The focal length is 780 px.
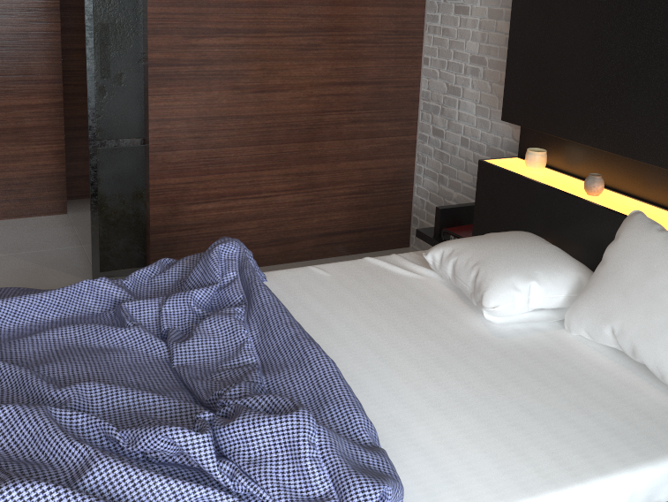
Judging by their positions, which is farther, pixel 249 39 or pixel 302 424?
pixel 249 39

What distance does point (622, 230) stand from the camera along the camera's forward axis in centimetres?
254

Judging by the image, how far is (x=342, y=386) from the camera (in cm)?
192

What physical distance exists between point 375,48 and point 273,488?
9.56 ft

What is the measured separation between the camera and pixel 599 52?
2.83 metres

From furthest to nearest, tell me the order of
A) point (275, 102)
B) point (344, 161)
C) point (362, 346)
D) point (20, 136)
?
point (20, 136) > point (344, 161) > point (275, 102) > point (362, 346)

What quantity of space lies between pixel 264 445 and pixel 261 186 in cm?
249

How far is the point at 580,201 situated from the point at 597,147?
224mm

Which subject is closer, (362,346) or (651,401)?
(651,401)

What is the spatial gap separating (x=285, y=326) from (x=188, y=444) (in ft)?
1.93

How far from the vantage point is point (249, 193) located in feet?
13.1

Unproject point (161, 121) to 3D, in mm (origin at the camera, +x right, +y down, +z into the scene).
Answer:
(-826, -616, 3669)

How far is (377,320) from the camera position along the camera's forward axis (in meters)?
2.62

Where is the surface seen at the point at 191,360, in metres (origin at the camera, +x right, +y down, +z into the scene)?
(-0.39, 0.29, 2.15)

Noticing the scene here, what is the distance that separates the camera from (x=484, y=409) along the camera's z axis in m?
2.15

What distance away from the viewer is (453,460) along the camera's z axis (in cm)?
193

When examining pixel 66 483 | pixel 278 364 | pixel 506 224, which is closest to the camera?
pixel 66 483

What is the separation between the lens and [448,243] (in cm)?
292

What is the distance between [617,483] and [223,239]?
4.33ft

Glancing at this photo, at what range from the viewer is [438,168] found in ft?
13.8

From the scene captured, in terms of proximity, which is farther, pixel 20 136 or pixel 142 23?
pixel 20 136

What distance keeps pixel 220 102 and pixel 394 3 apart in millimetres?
1076

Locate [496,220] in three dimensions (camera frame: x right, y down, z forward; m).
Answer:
(0.69, -0.13, 3.34)
